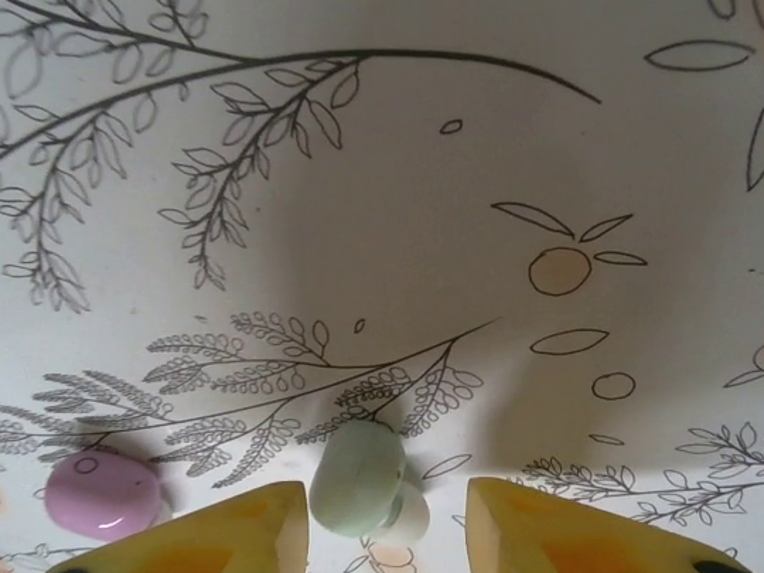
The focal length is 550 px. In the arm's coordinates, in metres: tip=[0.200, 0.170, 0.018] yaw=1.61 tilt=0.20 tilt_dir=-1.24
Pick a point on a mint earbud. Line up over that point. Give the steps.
Mint earbud: at (357, 473)
Going straight down, the gripper lands at: (387, 504)
Offset right in the picture ≈ -0.005 m
Offset up in the picture ≈ 0.007 m
Picture right, in the arm's axes = (cos(yaw), sin(yaw)) = (cos(1.61), sin(1.61)) = (-0.039, 0.999)
Picture up, in the arm's axes = (-sin(yaw), cos(yaw)) = (-0.999, -0.039)
Move = offset right · picture right + offset up · picture up = -0.005 · (-0.039, 0.999) + 0.007 · (-0.999, -0.039) = (-0.007, -0.005) m
Target = tip + move = (0.200, 0.170) + (-0.007, -0.005) = (0.193, 0.165) m
Distance to move = √((-0.007)² + (-0.005)²) = 0.009 m
Lined up to begin with (within 0.02 m)? 0.009 < 0.02, so yes
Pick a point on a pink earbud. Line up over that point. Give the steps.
Pink earbud: at (103, 493)
Going straight down, the gripper lands at: (387, 504)
Offset right in the picture ≈ -0.055 m
Offset up in the picture ≈ -0.007 m
Picture right, in the arm's axes = (cos(yaw), sin(yaw)) = (cos(1.61), sin(1.61)) = (-0.039, 0.999)
Picture up, in the arm's axes = (-sin(yaw), cos(yaw)) = (-0.999, -0.039)
Move = offset right · picture right + offset up · picture up = -0.055 · (-0.039, 0.999) + (-0.007) · (-0.999, -0.039) = (0.009, -0.055) m
Target = tip + move = (0.200, 0.170) + (0.009, -0.055) = (0.209, 0.115) m
Distance to move = √(0.009² + (-0.055)²) = 0.056 m
Lined up to begin with (within 0.02 m)? 0.056 ≥ 0.02, so no
